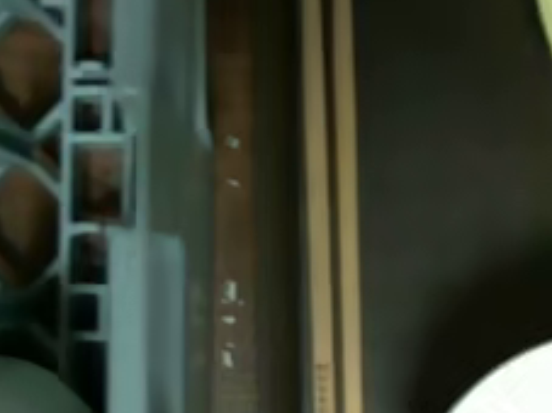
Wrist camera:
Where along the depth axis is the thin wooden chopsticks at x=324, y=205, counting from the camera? Somewhere near 0.269 meters.
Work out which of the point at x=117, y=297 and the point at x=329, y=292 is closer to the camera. The point at x=117, y=297, I think.
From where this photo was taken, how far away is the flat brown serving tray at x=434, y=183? Estimated at 0.273 meters.
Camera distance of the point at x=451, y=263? 0.271 meters or so.
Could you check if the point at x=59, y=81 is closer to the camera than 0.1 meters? no
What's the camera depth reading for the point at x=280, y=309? Looks like 0.267 meters.
